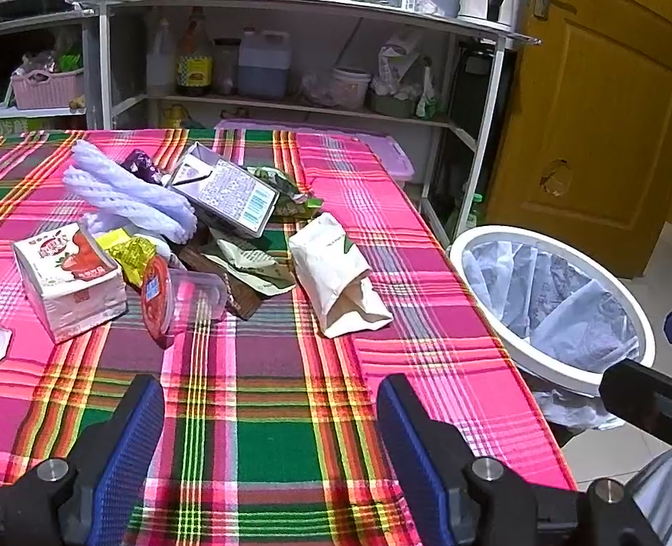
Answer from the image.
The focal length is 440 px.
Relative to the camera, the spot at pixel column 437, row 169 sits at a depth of 152.0 centimetres.
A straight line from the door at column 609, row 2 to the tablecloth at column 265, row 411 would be 146.5 centimetres long.
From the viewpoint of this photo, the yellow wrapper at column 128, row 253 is 26.1 centimetres away.
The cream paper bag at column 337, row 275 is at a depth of 25.6 centimetres.
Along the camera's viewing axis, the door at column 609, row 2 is 96.3 centimetres out.
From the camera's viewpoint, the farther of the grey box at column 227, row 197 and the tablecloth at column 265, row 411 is the grey box.
